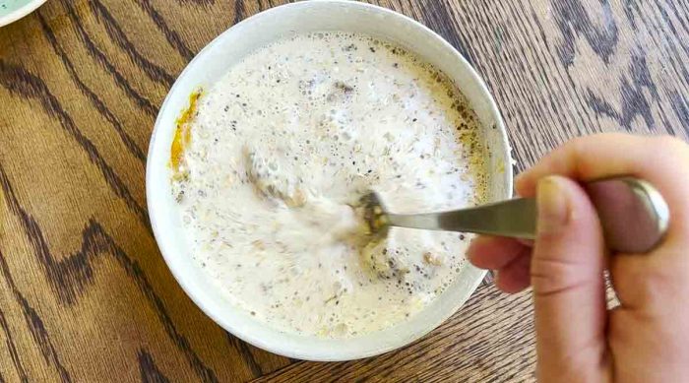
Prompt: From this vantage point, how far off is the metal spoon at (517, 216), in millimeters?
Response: The estimated depth of the metal spoon at (517, 216) from the camera is 539 millimeters.

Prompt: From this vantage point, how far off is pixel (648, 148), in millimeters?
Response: The estimated depth of pixel (648, 148) from the camera is 526 millimeters.

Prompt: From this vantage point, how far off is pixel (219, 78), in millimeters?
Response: The estimated depth of pixel (219, 78) from the camera is 747 millimeters.

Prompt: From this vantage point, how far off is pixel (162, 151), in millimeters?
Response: The estimated depth of pixel (162, 151) from the camera is 716 millimeters.

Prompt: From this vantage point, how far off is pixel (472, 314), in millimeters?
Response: The estimated depth of pixel (472, 314) from the camera is 741 millimeters.

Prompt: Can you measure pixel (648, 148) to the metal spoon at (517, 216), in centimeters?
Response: Pixel (648, 148) and the metal spoon at (517, 216) are 7 centimeters apart.

